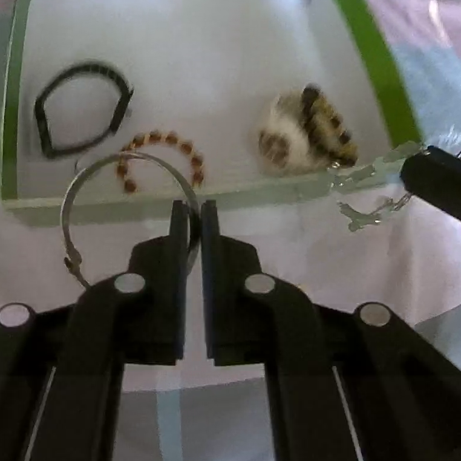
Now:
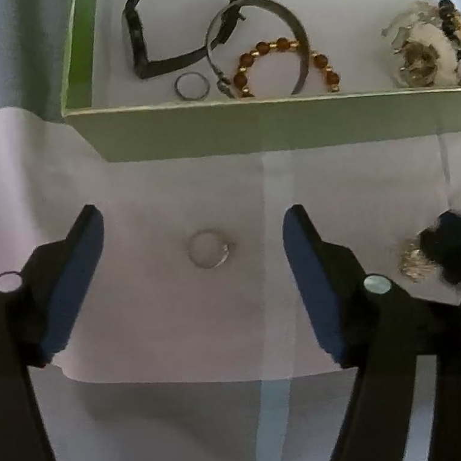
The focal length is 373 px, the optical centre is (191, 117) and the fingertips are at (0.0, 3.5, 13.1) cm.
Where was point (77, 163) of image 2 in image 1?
[7, 228]
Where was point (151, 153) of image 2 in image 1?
[60, 221]
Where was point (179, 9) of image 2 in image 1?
[80, 103]
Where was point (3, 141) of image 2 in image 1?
out of view
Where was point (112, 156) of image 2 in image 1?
[33, 223]
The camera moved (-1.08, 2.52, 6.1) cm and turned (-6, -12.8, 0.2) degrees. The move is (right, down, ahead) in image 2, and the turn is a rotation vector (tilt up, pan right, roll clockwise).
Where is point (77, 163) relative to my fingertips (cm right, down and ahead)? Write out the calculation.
Match in image 1: (7, 228)
Lens distortion: too large to triangulate
Estimated depth: about 18.4 cm
Right of the camera: about -5.9 cm
Down from the camera: about 2.3 cm
From the fingertips = (right, down, depth) - fingertips = (-5.9, 2.3, 18.4) - (0.0, 3.5, 13.1) = (-5.9, -1.2, 5.3) cm
Between the fingers? no
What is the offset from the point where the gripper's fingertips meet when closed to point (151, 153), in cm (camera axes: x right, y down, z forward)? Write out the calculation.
Match in image 1: (60, 221)
Lens distortion: too large to triangulate
Estimated depth: about 17.1 cm
Right of the camera = (x - centre x) * depth / focal length = (151 - 191) * 17.1 / 373 = -1.8 cm
Down from the camera = (y - centre y) * depth / focal length = (153 - 117) * 17.1 / 373 = 1.7 cm
From the fingertips = (right, down, depth) - fingertips = (-1.8, 1.7, 17.1) - (0.0, 3.5, 13.1) = (-1.8, -1.8, 4.0) cm
Between the fingers? no
